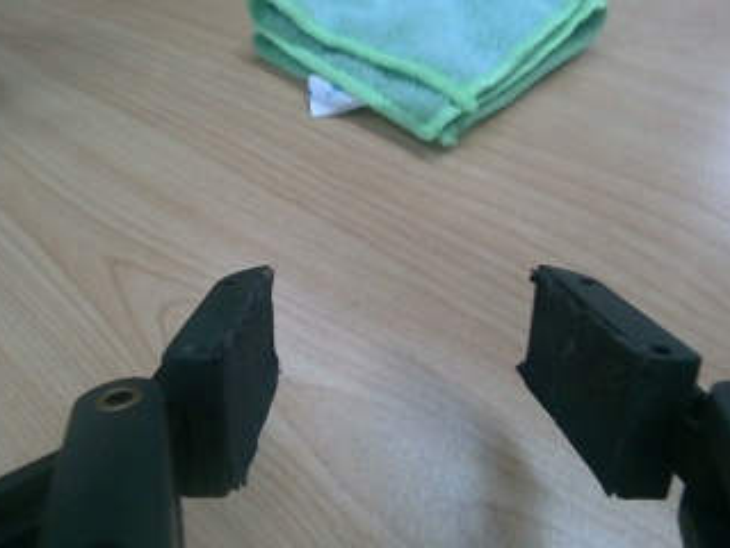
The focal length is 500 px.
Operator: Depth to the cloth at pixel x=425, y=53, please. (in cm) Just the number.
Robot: 19.6
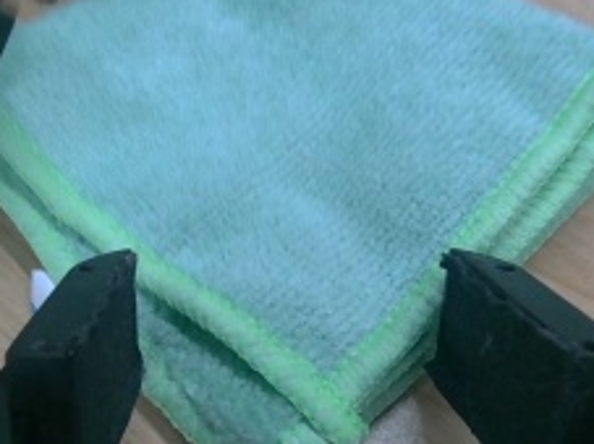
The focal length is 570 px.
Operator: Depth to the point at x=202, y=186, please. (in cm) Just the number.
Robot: 11.0
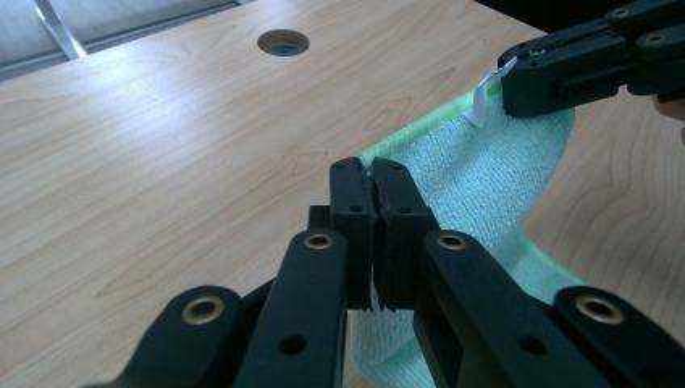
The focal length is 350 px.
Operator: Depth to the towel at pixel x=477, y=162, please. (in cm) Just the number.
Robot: 13.8
